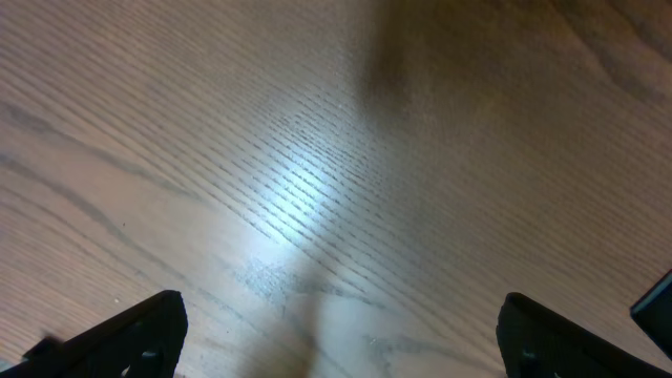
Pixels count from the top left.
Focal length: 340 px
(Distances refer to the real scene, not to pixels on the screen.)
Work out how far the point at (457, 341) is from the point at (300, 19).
Around 22.7 cm.
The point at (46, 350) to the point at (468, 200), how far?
Around 37.6 cm.
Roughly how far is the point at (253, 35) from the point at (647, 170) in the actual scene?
Around 22.6 cm.
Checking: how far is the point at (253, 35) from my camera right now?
Around 18.8 cm.
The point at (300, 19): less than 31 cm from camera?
Yes.
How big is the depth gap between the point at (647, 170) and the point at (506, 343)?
Around 9.0 cm.
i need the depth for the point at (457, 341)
Around 23.4 cm.
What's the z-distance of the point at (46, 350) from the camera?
Around 30.0 cm.
